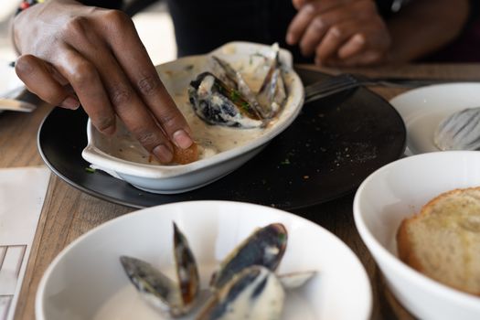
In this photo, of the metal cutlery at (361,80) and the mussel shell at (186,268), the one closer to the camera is the mussel shell.
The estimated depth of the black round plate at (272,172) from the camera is 24 in.
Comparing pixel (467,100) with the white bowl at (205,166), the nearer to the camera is the white bowl at (205,166).
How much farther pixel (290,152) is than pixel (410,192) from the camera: 4 in.
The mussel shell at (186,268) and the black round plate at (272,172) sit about 6 in from each other.
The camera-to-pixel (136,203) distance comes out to 22 in.
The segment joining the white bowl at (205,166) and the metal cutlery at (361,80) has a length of 9 in.
